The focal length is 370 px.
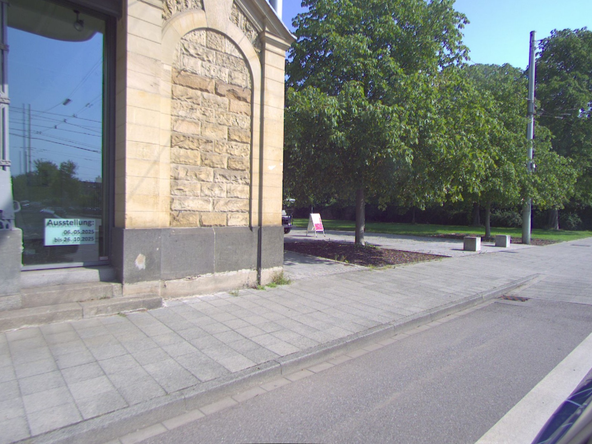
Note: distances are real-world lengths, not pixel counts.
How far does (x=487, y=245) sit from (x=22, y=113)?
53.6 ft

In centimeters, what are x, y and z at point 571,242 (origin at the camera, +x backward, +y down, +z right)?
(-1836, 97, 1334)

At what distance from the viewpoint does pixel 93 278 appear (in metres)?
4.95

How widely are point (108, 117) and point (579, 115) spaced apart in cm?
3024

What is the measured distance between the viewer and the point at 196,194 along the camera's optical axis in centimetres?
583

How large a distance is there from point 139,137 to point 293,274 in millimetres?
4002

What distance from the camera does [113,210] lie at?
5388 millimetres

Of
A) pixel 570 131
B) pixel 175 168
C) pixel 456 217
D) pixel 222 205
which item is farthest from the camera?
pixel 456 217

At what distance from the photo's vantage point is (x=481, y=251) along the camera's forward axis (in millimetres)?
13153

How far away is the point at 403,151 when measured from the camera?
9458mm

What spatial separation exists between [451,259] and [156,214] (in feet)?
28.5

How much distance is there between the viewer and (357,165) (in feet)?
31.6

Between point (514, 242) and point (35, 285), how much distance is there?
1910cm

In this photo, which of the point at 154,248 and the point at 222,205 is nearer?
the point at 154,248

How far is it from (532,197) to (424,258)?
11302mm

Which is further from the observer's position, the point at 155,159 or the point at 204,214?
the point at 204,214

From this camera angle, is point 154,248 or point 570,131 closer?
point 154,248

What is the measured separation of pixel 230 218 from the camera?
246 inches

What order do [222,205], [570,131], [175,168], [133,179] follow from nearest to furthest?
[133,179], [175,168], [222,205], [570,131]

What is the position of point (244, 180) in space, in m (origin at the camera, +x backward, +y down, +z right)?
(-6.43, -0.71, -0.91)

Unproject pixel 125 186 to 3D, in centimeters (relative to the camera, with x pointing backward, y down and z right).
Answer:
(-507, -48, -241)

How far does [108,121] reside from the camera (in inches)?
211

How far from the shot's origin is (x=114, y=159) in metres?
5.34
